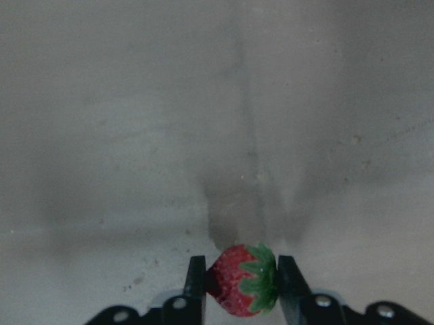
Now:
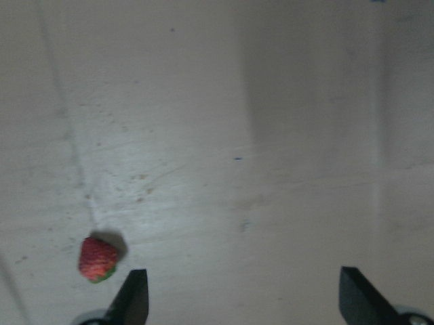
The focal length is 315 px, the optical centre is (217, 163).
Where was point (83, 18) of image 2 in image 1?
out of view
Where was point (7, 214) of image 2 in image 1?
[119, 208]
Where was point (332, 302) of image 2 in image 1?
out of view
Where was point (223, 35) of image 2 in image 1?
out of view
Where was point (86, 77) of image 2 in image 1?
out of view
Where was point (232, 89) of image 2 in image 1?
out of view
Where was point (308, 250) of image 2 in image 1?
out of view
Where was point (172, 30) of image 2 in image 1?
out of view
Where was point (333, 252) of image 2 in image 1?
out of view
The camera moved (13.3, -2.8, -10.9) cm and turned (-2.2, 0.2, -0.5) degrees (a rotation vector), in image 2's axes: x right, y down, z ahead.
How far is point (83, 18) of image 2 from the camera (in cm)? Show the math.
Match in image 1: out of view, so can't triangulate
Estimated depth: about 23.4 cm
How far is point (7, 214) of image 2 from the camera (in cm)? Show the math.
Match in image 1: (119, 208)
Lens distortion: small
Corrected for the turn = (119, 208) rotated by (2.2, -0.2, 0.5) degrees = (118, 195)
Shift in x = 118 - 7 = 111 px
Pixels from centre = 118 - 217 = -99 px
Depth = (focal length * move right - pixels from centre * move ahead) / shift = (315 * 13.3 - (-99) * (-10.9)) / 111 = (4189.5 - 1079.1) / 111 = 3110.4 / 111 = 28.0 cm
